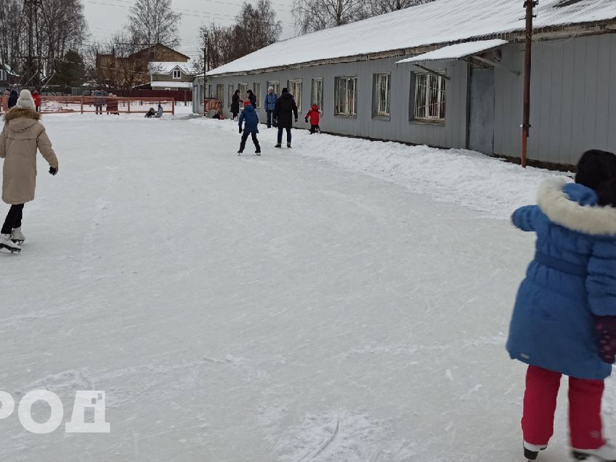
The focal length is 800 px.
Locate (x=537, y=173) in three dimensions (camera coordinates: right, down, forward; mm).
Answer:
(3960, -999, 14168)

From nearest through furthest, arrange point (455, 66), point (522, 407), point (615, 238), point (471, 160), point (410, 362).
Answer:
point (615, 238) < point (522, 407) < point (410, 362) < point (471, 160) < point (455, 66)

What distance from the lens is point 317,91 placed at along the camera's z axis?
28674mm

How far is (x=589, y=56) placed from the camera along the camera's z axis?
13968mm

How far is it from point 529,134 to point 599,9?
271 cm

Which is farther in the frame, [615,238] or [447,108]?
[447,108]

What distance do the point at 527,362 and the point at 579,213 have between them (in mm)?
671

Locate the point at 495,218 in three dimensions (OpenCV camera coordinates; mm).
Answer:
(2339, -160, 10251)

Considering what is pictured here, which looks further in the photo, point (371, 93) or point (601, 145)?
point (371, 93)

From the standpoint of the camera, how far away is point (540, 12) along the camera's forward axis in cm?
1664

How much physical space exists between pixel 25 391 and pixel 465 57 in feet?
44.0

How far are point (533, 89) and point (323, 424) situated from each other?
1302 cm

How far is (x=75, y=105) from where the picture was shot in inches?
1951

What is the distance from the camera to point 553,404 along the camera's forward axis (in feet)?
11.4

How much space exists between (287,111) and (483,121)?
17.7 ft

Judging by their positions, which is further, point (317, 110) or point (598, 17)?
point (317, 110)

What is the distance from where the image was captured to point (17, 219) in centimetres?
783

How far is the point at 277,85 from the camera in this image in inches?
1303

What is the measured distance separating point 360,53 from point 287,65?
298 inches

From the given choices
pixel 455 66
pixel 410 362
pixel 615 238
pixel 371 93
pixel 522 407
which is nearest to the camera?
pixel 615 238

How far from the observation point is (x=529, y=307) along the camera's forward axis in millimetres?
3403

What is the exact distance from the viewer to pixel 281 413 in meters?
3.98

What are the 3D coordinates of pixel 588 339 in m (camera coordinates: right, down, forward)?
(1.12, 0.44, 3.31)
